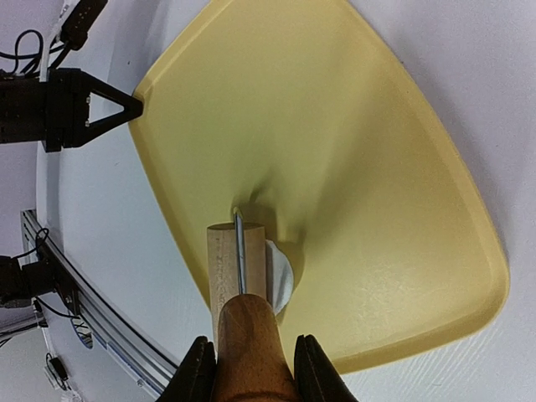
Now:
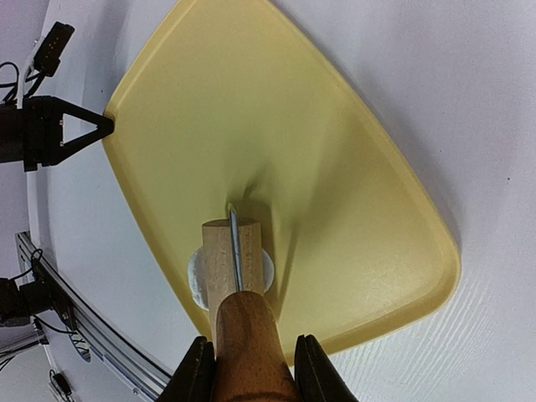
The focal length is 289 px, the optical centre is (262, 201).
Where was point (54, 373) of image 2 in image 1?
[50, 357]
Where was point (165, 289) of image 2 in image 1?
[185, 278]
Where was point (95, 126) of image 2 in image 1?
[121, 108]
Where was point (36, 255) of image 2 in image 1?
[41, 235]
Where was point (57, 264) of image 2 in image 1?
[63, 245]
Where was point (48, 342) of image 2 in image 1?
[47, 325]
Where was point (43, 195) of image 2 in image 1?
[54, 173]
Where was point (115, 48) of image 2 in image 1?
[150, 24]
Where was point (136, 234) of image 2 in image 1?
[158, 218]
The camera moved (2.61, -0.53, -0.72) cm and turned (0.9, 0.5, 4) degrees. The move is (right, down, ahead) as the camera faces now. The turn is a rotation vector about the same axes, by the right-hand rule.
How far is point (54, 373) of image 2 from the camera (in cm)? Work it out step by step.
Match in image 1: (50, 357)
Lens distortion: too large to triangulate
Depth ≈ 65.1 cm
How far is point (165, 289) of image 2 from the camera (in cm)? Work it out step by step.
Match in image 1: (185, 278)
Lens distortion: too large to triangulate
Depth ≈ 27.0 cm
